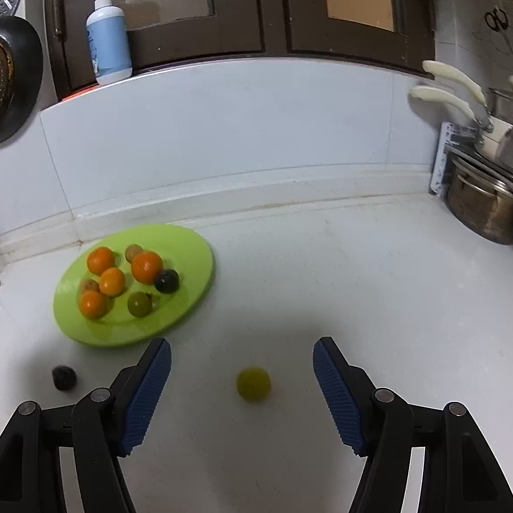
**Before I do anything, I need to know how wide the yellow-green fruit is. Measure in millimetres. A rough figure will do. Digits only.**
29

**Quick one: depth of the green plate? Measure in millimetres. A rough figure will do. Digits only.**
301

